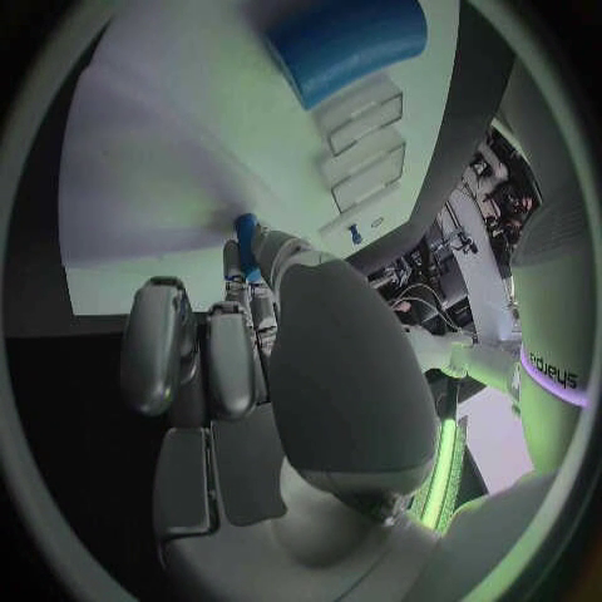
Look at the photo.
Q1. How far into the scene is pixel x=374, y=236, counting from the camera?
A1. Roughly 28.4 centimeters.

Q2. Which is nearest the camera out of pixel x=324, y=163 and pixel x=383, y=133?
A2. Pixel x=383, y=133.

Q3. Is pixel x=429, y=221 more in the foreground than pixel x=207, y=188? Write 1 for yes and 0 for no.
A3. 0

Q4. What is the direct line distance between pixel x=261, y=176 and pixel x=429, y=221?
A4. Roughly 46.2 centimeters.

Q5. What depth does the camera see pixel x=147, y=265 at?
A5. Roughly 10.8 centimeters.

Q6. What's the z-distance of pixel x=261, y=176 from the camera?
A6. Roughly 10.1 centimeters.

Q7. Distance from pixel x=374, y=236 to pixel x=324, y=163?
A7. Roughly 21.2 centimeters.

